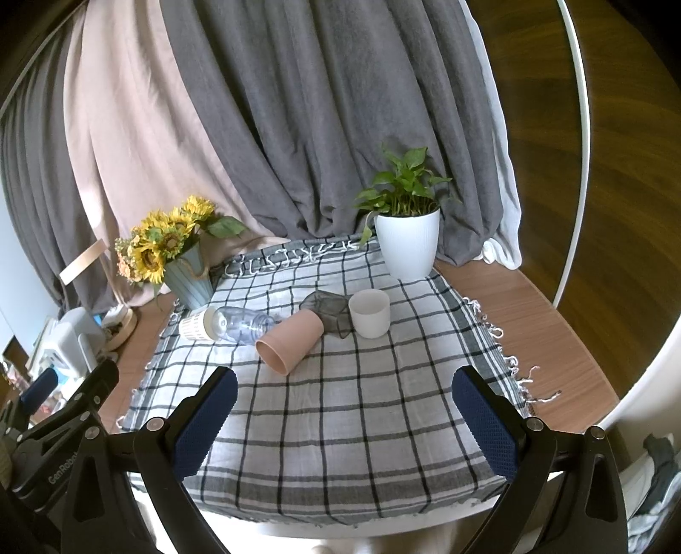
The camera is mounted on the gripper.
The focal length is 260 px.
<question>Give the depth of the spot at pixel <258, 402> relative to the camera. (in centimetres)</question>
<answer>37.0 centimetres</answer>
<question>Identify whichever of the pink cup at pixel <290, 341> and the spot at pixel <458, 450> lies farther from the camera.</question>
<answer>the pink cup at pixel <290, 341></answer>
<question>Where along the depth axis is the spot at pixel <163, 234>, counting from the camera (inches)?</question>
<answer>17.8 inches</answer>
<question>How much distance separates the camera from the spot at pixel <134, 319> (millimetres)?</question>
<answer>613 millimetres</answer>
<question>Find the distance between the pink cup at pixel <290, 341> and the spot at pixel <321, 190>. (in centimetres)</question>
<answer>36.5 centimetres</answer>
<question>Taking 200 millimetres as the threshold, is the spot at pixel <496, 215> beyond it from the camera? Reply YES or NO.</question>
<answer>YES</answer>
